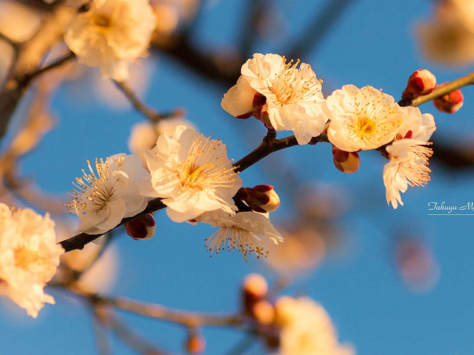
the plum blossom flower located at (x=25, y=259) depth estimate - 15 centimeters.
